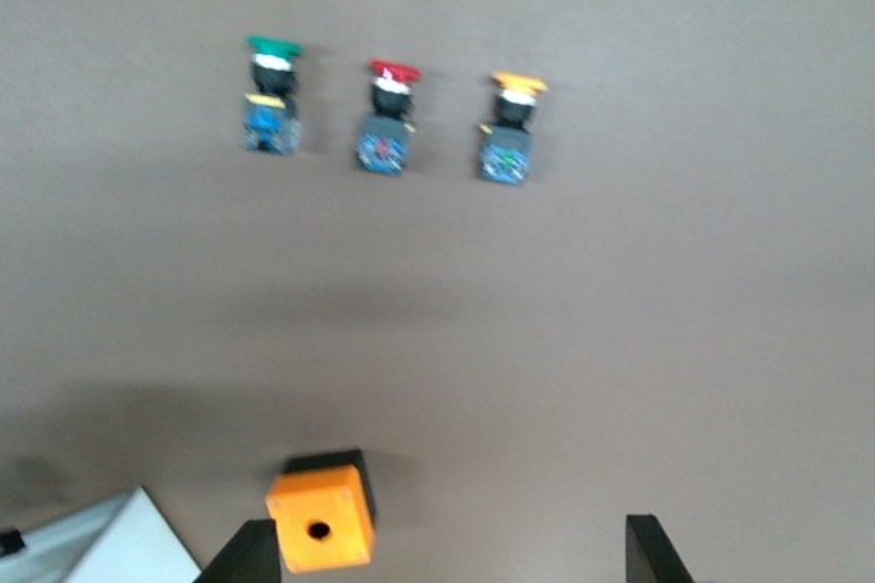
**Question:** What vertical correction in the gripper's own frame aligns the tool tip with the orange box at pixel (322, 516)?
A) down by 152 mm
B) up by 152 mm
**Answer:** A

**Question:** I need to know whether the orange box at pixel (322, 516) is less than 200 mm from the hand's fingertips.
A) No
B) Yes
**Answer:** A

